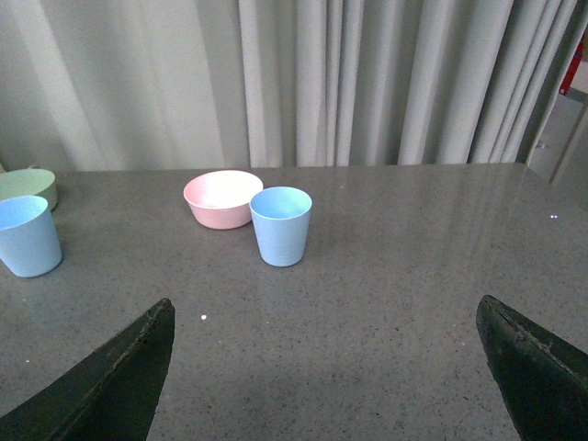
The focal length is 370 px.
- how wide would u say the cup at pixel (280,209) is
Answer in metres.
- 0.065 metres
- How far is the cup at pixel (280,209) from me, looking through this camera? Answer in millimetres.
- 491 millimetres
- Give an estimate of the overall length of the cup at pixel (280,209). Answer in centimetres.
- 10.3 centimetres
